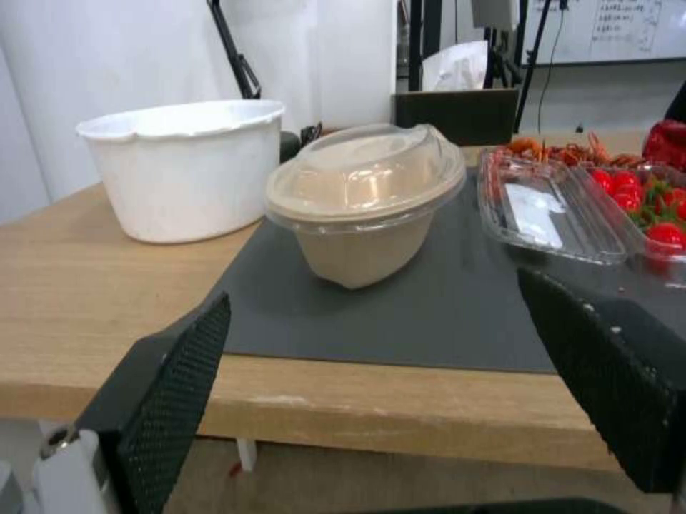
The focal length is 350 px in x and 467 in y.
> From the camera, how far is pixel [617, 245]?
Roughly 10.3 in from the viewpoint.
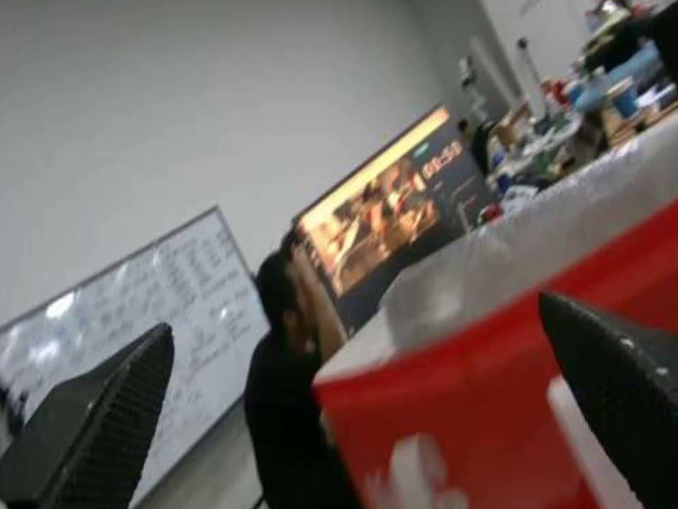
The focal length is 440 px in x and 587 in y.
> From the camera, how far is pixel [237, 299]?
Roughly 118.5 in from the viewpoint.
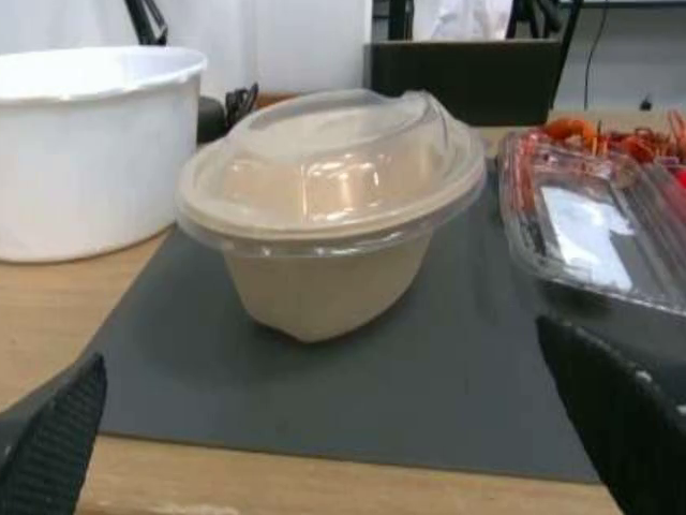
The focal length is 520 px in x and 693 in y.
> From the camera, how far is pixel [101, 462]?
Roughly 7.9 in from the viewpoint.
